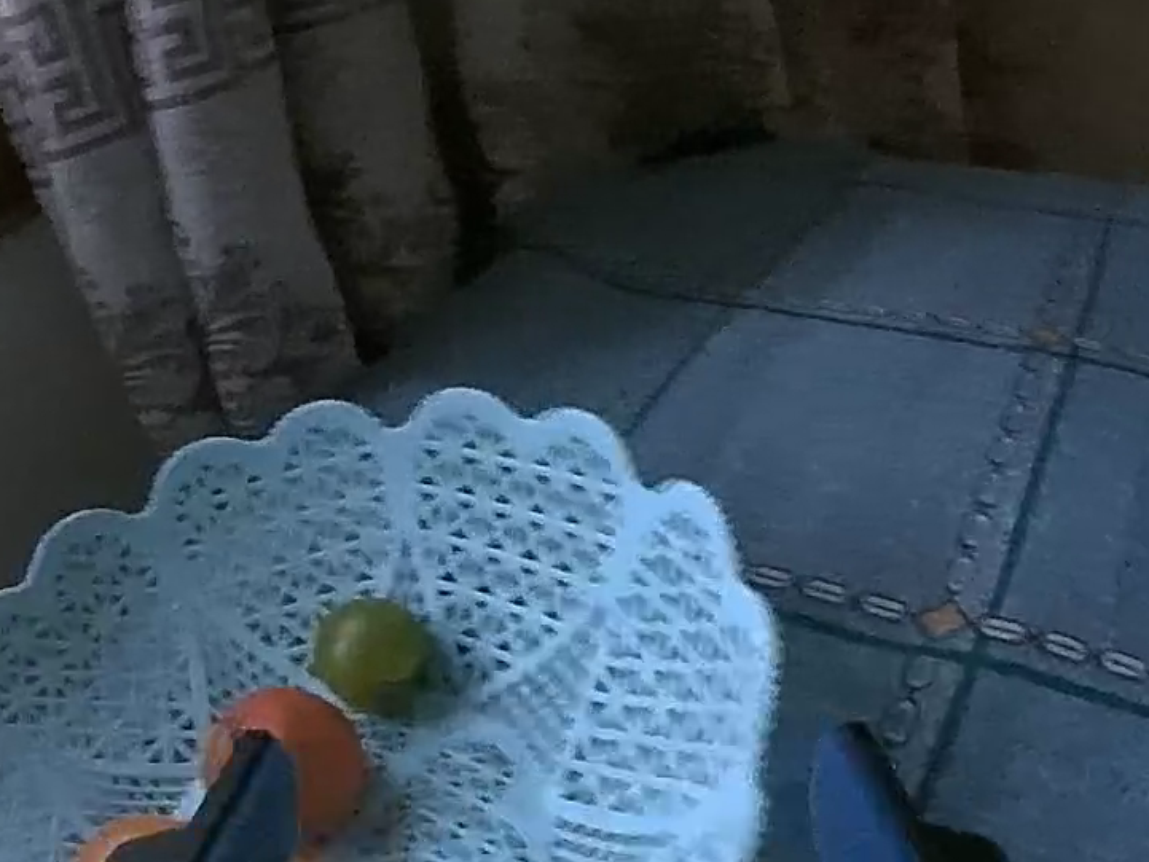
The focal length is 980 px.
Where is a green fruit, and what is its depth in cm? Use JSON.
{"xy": [370, 647], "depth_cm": 23.6}
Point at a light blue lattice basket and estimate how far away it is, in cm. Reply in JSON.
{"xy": [566, 493], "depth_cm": 23.8}
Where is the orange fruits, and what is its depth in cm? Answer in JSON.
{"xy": [329, 765], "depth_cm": 20.5}
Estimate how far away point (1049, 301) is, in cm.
31.9
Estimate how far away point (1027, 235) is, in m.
0.363
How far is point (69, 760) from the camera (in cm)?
23.5
